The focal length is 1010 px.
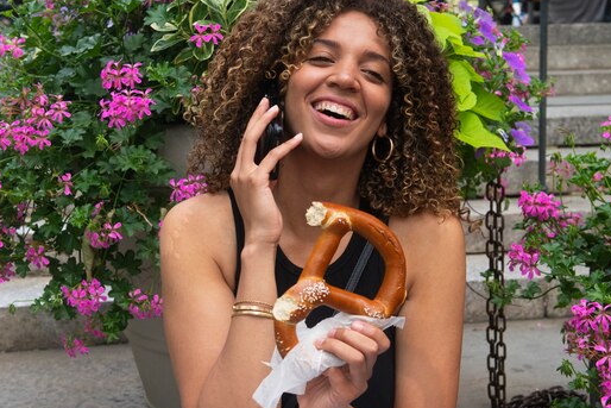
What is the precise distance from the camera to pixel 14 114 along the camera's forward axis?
3116 millimetres

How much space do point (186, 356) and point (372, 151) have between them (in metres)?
0.65

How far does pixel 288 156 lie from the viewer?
7.68 ft

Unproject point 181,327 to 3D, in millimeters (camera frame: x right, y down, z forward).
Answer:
(-275, 274, 2245)

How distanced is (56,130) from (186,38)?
0.47m

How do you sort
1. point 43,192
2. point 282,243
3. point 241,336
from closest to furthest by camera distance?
1. point 241,336
2. point 282,243
3. point 43,192

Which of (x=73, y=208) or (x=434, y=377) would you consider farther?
(x=73, y=208)

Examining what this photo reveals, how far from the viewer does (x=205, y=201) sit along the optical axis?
2397 mm

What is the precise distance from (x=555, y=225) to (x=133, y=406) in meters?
1.80

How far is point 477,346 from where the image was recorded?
4441mm

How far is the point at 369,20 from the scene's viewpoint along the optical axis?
2.30 metres

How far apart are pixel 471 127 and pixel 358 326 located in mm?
1317

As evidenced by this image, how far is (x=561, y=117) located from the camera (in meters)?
6.11

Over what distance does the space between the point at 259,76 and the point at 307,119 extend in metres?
0.24

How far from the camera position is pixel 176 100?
118 inches

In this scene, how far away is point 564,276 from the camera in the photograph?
294cm

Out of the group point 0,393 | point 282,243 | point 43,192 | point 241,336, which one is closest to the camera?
point 241,336

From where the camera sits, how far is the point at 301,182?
2366 millimetres

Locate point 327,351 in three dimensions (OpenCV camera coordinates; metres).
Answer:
(0.04, 0.26, 1.75)

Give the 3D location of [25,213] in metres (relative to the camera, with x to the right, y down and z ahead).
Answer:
(-0.86, 0.03, 3.13)

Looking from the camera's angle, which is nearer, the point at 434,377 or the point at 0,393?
the point at 434,377

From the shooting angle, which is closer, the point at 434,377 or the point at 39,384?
the point at 434,377

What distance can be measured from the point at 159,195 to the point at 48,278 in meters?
1.88
